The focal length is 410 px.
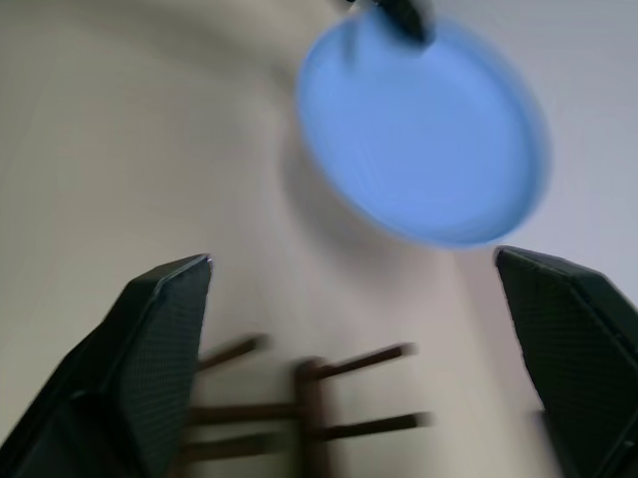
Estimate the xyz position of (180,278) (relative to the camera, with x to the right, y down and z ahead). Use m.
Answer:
(-0.027, 0.008, 0.080)

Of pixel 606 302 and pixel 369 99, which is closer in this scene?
pixel 606 302

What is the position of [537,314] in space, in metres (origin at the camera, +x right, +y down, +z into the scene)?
(0.046, 0.016, 0.085)

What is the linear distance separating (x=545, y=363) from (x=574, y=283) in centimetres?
2.0

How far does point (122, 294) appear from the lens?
7.2 cm

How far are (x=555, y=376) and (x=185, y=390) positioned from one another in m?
0.074

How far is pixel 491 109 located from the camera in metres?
0.333

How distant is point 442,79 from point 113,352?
13.16 inches

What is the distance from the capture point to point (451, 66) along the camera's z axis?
333 mm

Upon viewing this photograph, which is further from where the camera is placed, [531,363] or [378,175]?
[378,175]

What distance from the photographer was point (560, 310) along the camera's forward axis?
76 mm

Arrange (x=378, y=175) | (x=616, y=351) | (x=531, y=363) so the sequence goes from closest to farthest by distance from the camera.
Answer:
(x=616, y=351) → (x=531, y=363) → (x=378, y=175)

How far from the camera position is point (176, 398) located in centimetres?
7.7

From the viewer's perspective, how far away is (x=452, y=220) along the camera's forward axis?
283mm

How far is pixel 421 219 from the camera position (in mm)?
277

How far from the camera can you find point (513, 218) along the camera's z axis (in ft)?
0.947

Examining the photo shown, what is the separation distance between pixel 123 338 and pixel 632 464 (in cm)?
8.1
